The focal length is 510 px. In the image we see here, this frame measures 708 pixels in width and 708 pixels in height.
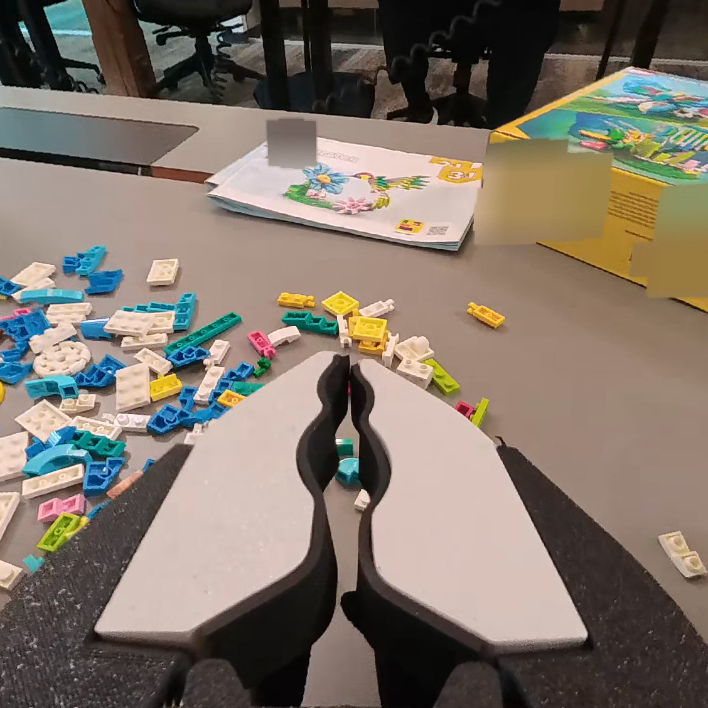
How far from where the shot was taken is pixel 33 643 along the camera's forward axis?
0.058 m

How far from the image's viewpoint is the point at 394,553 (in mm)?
72

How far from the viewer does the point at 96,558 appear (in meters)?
0.069

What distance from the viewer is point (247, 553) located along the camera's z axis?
0.233 feet

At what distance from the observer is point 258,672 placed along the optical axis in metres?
0.067

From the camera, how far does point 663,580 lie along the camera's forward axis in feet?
0.590

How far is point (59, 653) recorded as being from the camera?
0.057 metres

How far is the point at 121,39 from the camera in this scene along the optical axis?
2.616 metres

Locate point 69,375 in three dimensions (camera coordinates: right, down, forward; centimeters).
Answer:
(-14.4, 1.3, 25.2)

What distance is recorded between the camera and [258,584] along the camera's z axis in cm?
6.6

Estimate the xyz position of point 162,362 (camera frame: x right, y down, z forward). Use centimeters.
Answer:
(-10.0, 0.7, 26.2)

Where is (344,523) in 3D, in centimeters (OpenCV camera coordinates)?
(-0.4, 7.0, 19.7)
